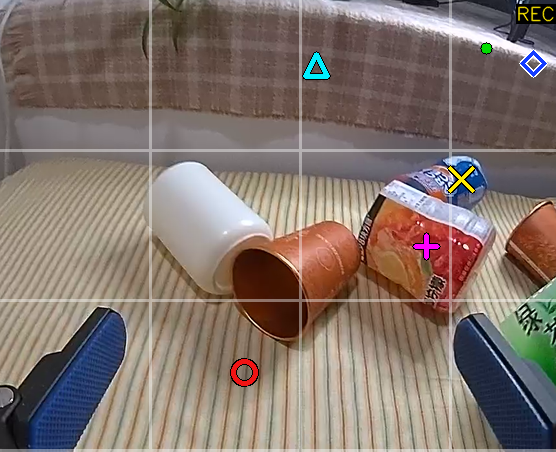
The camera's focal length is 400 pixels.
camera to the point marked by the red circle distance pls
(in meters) 0.254 m
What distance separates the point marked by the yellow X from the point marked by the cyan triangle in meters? 0.194 m
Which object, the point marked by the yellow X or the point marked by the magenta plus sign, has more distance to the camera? The point marked by the yellow X
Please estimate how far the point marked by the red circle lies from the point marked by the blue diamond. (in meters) 0.460 m
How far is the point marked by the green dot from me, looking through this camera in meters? 0.375 m
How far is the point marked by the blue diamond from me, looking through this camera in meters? 0.379 m
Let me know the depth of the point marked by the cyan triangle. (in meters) 0.397 m
